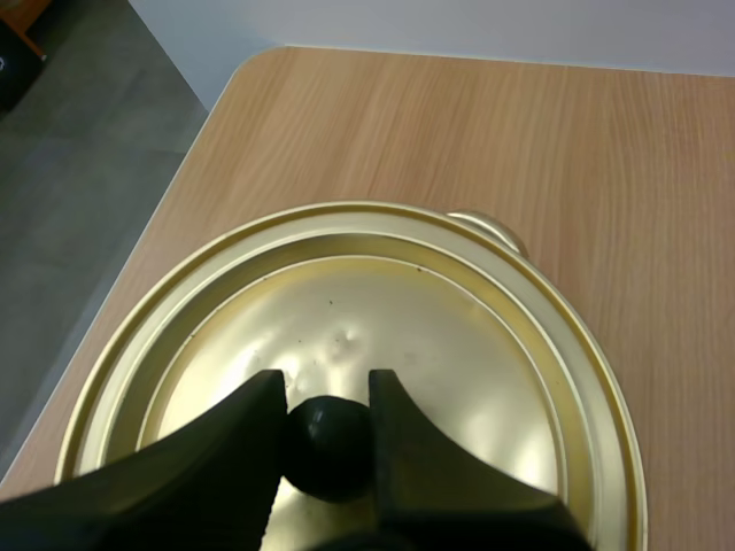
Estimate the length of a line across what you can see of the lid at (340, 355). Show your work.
Real size ≈ 16.0 cm
Edges: (120, 328), (619, 391)
Size in pixels = √((619 − 120)² + (391 − 328)²) = 503 px
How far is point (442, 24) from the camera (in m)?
0.356
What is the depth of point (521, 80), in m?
0.353
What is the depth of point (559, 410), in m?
0.133
